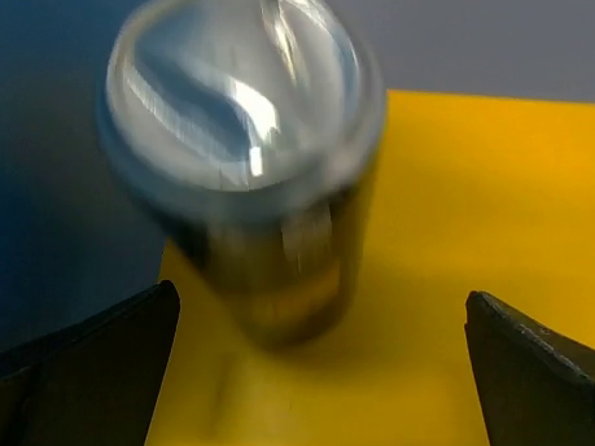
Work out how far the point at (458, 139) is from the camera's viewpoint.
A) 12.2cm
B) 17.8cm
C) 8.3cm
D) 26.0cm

D) 26.0cm

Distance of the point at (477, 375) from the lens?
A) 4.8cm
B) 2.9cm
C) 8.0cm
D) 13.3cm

D) 13.3cm

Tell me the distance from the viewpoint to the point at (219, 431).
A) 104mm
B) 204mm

B) 204mm

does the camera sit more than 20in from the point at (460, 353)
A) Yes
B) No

B) No

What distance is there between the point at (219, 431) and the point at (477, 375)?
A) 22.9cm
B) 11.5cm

B) 11.5cm

